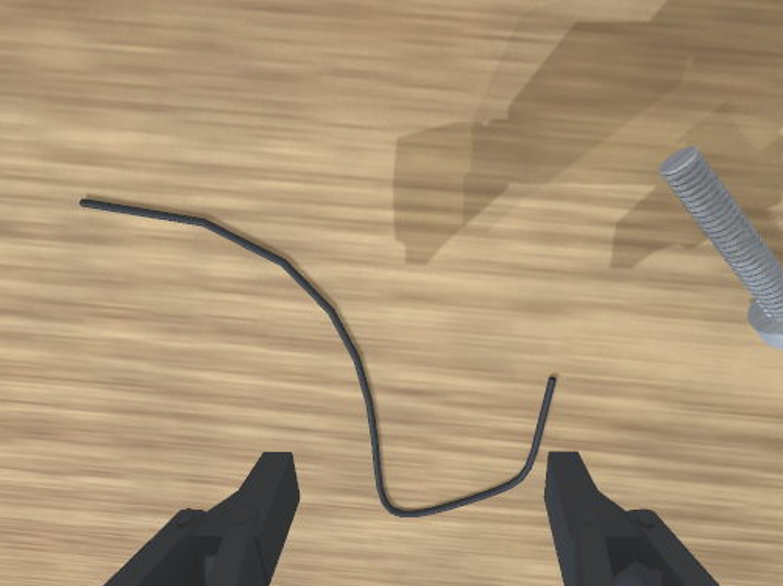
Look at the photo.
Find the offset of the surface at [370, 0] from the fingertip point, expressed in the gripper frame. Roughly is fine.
2 centimetres left; 15 centimetres up; 9 centimetres forward
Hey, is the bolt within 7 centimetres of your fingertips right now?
no
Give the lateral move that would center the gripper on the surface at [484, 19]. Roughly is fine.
2 centimetres right
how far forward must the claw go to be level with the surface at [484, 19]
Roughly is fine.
9 centimetres
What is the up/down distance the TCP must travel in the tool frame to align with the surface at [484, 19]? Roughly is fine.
14 centimetres up
